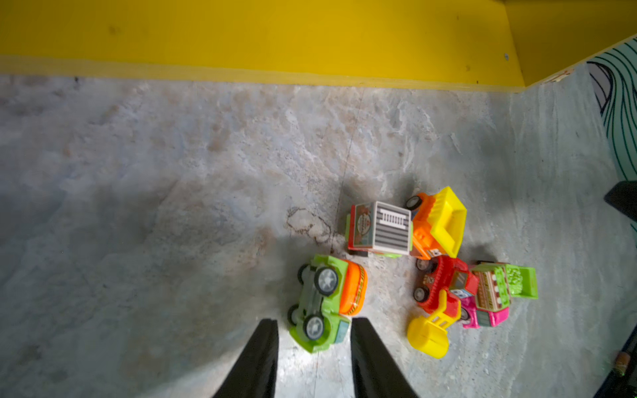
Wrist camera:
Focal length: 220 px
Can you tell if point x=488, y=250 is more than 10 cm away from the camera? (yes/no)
yes
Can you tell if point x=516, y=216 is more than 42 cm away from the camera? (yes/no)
no
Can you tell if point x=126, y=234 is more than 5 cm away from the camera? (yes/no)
yes
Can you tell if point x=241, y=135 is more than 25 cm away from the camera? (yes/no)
no
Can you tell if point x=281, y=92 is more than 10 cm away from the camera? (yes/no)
yes
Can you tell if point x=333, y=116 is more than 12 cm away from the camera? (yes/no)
yes
